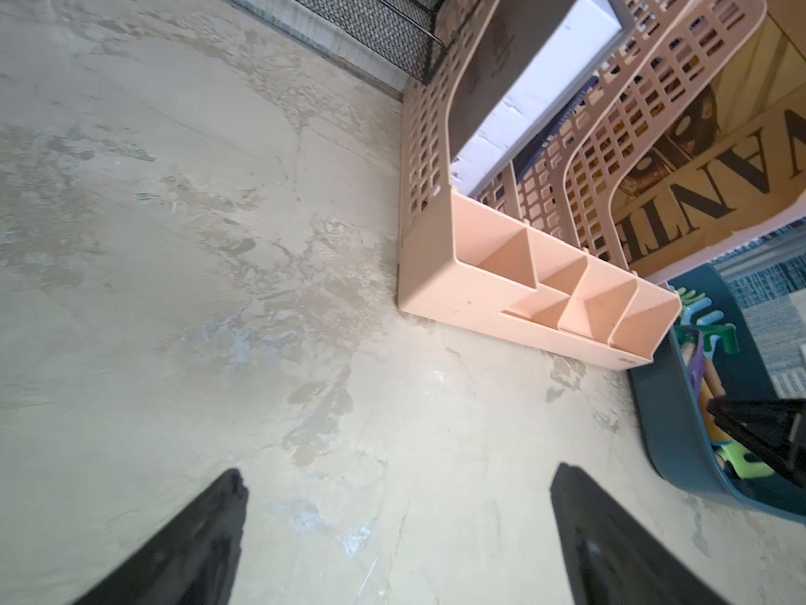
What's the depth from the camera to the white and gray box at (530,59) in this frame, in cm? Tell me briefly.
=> About 25.9 centimeters.
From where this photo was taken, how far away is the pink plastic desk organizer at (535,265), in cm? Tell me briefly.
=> I'd estimate 34.7 centimeters.
